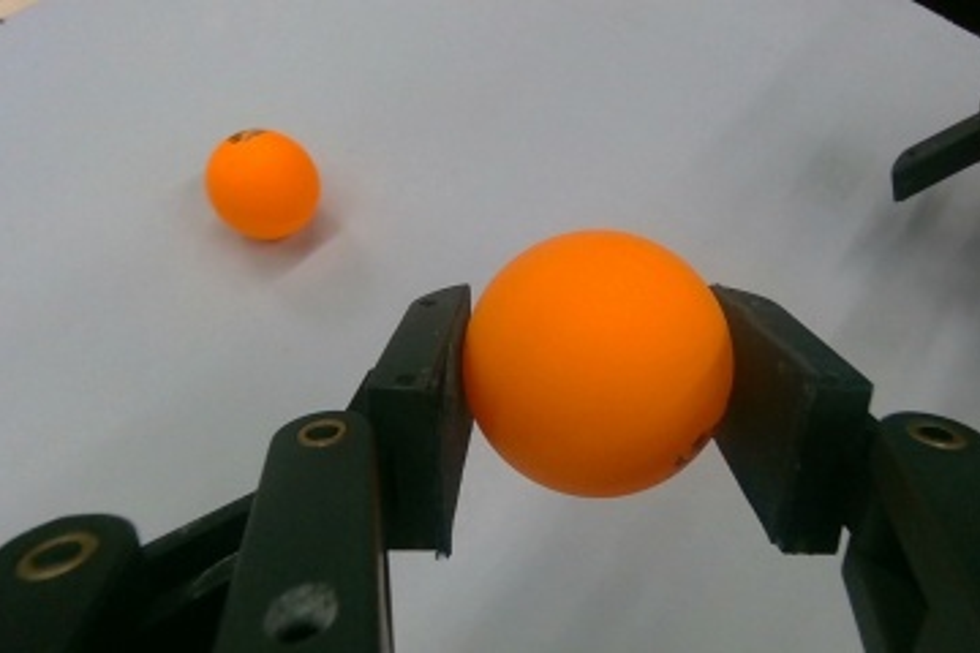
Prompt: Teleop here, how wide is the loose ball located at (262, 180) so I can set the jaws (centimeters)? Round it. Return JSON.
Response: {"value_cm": 4}

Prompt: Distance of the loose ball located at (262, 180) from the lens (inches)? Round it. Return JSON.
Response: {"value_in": 8}

